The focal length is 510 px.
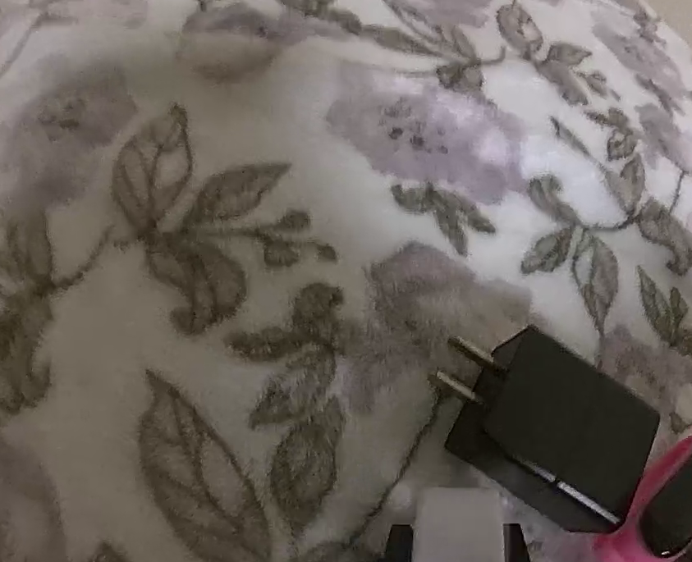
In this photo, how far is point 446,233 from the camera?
0.543ft

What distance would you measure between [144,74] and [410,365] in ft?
0.457

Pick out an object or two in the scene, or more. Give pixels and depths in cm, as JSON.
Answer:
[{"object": "black plug adapter", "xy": [555, 427], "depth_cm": 11.8}, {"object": "pink-strapped watch", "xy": [686, 496], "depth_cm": 10.3}, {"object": "floral blanket", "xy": [140, 275], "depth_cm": 13.6}]

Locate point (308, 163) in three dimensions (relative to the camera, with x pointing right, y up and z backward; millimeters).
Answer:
(-13, 39, -163)

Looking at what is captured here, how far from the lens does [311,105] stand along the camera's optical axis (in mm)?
170

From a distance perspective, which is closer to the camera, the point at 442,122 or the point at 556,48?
the point at 442,122

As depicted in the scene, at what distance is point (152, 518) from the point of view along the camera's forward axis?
112mm

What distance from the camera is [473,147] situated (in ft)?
0.596

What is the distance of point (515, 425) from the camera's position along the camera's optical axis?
117 mm

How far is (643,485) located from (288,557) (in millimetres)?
101

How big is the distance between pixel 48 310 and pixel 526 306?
0.491 feet

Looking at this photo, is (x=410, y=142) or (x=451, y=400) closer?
(x=451, y=400)

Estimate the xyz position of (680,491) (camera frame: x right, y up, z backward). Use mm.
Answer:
(89, -53, -104)

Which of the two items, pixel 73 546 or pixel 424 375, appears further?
pixel 424 375

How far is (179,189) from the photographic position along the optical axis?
0.149 meters

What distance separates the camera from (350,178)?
16.5cm

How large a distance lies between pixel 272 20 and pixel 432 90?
0.238ft

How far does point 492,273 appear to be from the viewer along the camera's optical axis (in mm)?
164
